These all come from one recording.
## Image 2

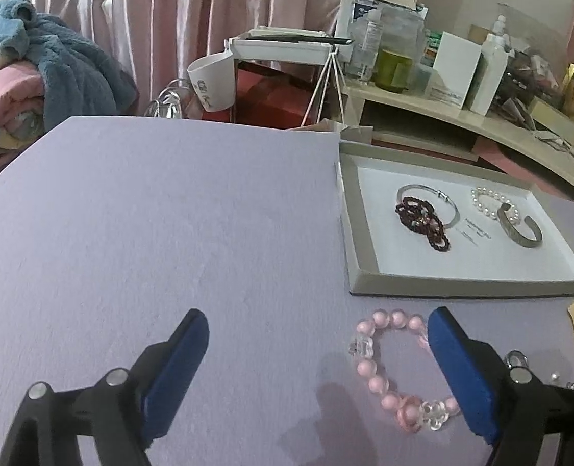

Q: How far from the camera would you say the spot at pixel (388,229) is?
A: 27.2 cm
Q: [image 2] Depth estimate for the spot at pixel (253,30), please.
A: 70.0 cm
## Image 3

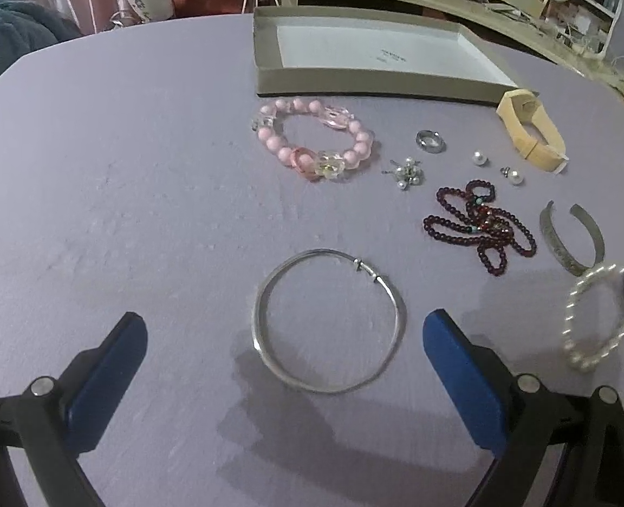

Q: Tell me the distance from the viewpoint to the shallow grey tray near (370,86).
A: 25.1 cm
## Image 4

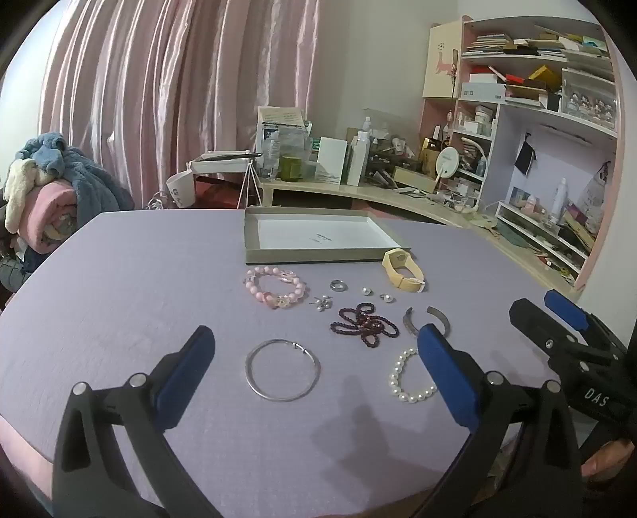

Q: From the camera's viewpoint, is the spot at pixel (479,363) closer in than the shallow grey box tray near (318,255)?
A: Yes
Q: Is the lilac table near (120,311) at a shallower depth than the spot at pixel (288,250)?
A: Yes
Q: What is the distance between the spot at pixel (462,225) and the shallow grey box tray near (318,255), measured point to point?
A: 69.0 cm
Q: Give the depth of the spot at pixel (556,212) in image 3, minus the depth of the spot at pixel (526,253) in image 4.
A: -45.7 cm
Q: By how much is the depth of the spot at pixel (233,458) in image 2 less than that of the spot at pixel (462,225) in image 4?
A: 66.7 cm
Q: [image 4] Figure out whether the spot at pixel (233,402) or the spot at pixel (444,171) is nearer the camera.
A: The spot at pixel (233,402)
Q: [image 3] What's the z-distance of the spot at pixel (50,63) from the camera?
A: 30.3 cm
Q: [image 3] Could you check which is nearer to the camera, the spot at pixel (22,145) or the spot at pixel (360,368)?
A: The spot at pixel (360,368)
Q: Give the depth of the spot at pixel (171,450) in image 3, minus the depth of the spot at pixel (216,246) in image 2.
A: -12.5 cm
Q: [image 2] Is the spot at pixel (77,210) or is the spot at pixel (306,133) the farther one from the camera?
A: The spot at pixel (306,133)
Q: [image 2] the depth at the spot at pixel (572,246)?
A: 26.3 cm
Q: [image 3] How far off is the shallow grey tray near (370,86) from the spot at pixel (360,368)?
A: 22.0 cm
